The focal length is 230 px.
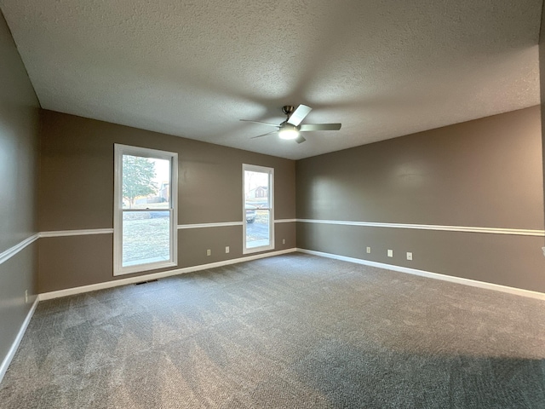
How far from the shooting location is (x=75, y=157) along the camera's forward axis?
3.21m

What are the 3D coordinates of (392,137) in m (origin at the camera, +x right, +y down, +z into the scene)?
(2.28, -1.26, 4.28)

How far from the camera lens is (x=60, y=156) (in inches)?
123

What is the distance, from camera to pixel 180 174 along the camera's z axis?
4.20 m

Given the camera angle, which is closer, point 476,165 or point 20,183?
point 20,183

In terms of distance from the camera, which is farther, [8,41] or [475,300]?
[475,300]

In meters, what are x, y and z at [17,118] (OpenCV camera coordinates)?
(-2.24, -0.75, 1.98)

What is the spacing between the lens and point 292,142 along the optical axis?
14.8 feet

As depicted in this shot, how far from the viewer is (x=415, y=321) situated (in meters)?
2.35

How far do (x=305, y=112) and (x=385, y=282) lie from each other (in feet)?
9.37

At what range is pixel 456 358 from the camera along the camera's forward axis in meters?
1.79

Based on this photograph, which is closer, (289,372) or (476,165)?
(289,372)

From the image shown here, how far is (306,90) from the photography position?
2537 mm

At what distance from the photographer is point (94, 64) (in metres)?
2.08

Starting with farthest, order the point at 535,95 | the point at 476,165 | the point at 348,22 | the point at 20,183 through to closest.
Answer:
the point at 476,165 → the point at 535,95 → the point at 20,183 → the point at 348,22

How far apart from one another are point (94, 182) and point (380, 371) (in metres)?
4.12

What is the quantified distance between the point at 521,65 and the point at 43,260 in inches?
226

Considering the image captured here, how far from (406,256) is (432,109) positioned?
251 centimetres

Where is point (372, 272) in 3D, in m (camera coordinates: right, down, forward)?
(1.83, 1.24, 4.13)

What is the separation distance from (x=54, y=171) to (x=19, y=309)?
1838 millimetres

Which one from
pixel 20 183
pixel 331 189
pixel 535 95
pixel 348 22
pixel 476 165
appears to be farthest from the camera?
pixel 331 189

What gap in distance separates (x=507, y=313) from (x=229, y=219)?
436 cm

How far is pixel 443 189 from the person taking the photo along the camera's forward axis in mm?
3730
